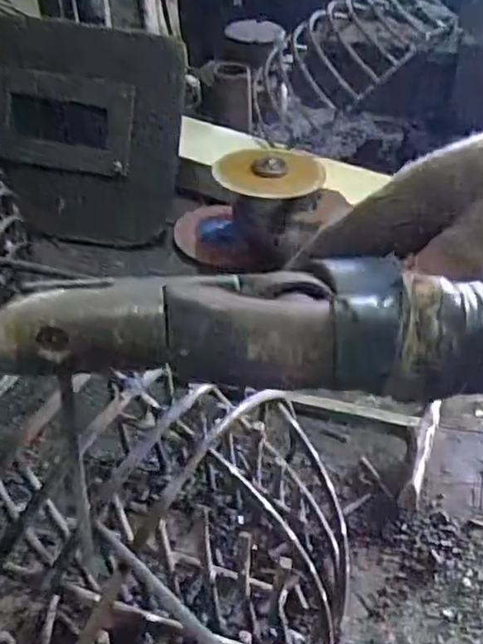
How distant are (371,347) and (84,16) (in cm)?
84.4

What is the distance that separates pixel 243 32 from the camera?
88.0cm

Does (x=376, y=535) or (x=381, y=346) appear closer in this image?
(x=381, y=346)

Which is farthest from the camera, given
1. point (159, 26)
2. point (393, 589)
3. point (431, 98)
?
point (159, 26)

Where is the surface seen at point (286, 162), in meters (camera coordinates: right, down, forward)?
(0.039, -0.131, 0.554)

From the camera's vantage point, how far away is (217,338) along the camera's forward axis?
177 millimetres

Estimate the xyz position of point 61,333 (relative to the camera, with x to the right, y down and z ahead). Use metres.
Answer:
(-0.051, 0.004, 0.188)

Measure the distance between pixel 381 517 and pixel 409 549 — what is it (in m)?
0.03

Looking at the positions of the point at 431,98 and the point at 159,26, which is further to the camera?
the point at 159,26

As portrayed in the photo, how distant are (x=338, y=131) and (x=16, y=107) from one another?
354mm

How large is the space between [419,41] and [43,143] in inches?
14.42

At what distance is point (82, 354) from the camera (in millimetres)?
190

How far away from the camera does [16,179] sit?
61.9 centimetres

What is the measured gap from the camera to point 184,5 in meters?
1.43

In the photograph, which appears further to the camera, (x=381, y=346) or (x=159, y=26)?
(x=159, y=26)

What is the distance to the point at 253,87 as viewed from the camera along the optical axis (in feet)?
2.57

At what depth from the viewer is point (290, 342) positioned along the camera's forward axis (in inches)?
6.80

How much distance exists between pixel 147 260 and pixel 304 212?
6.46 inches

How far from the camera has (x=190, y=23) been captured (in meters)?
1.46

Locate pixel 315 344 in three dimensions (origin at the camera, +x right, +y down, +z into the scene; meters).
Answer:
(0.020, 0.006, 0.173)

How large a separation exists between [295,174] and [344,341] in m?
0.40

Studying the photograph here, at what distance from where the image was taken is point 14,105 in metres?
0.62

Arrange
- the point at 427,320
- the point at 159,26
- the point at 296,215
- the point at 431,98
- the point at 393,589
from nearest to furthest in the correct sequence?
the point at 427,320
the point at 393,589
the point at 296,215
the point at 431,98
the point at 159,26
